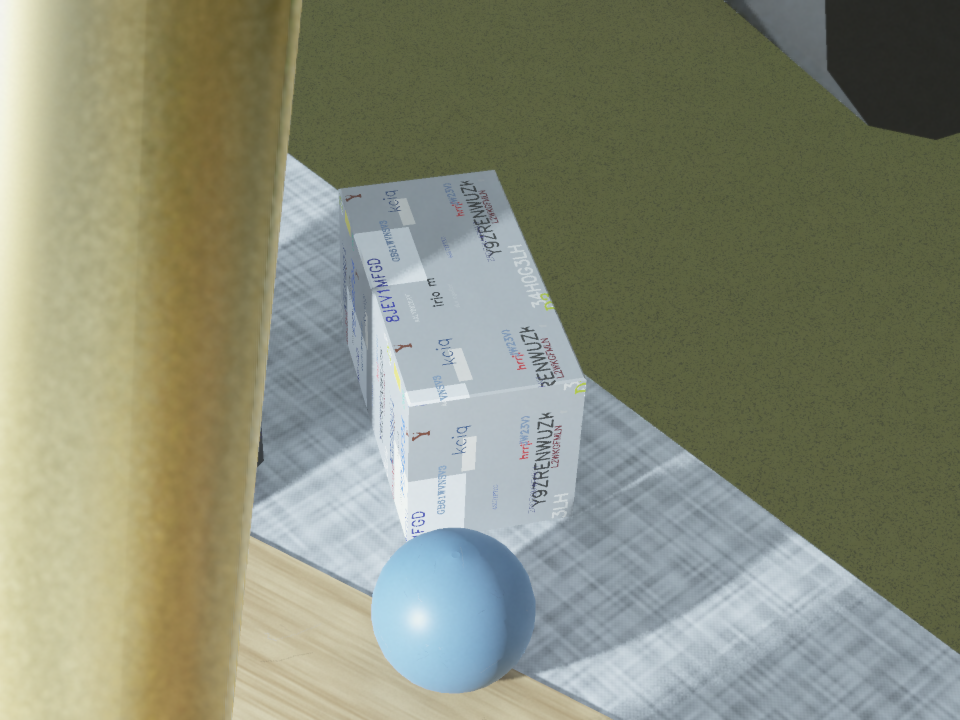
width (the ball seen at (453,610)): 5.5 centimeters
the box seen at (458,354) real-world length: 14.8 centimeters
